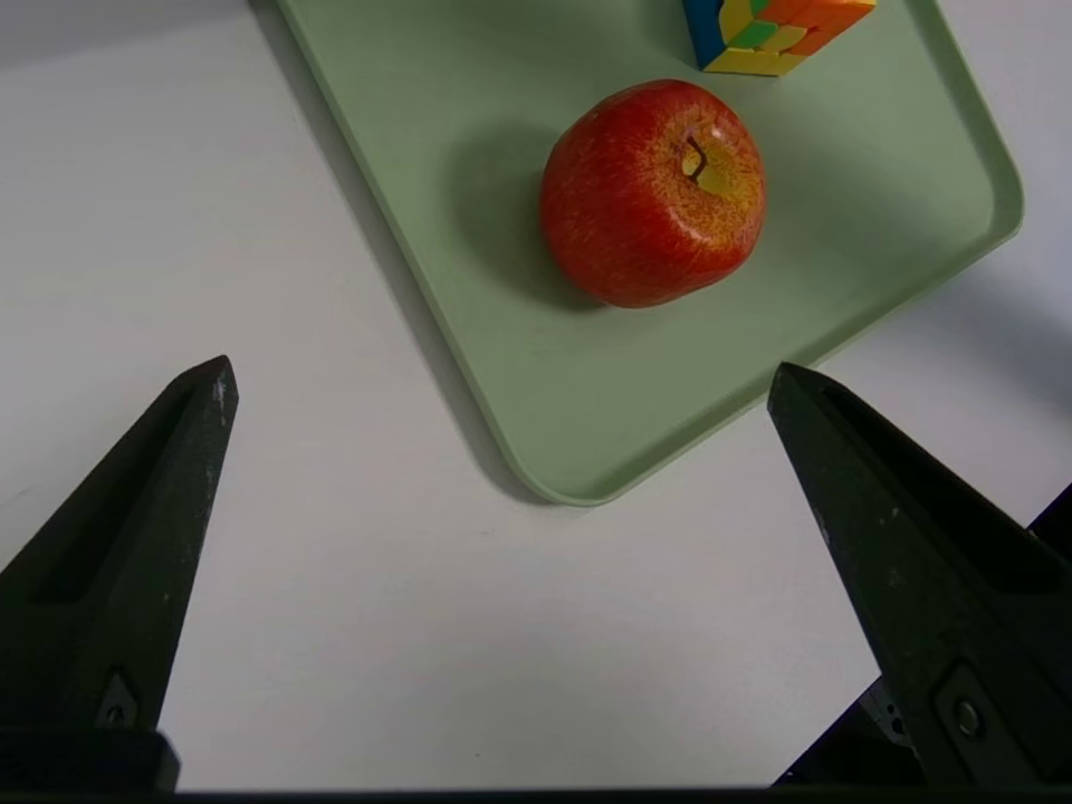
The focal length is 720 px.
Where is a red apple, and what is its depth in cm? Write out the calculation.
Pixel: (653, 189)
Edge pixels: (545, 236), (757, 151)
Span in the image = √((757 − 545)² + (236 − 151)²) = 228 px
True span ≈ 8.0 cm
Depth = focal length × true span / span in the image = 720 × 8.0 / 228 = 25.3 cm
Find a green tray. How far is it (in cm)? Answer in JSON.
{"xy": [585, 426], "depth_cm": 28.7}
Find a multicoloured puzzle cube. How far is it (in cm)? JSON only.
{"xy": [776, 32], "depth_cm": 32.4}
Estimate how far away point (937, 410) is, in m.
0.371
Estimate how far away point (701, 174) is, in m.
0.251
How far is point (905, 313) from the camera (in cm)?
37.5
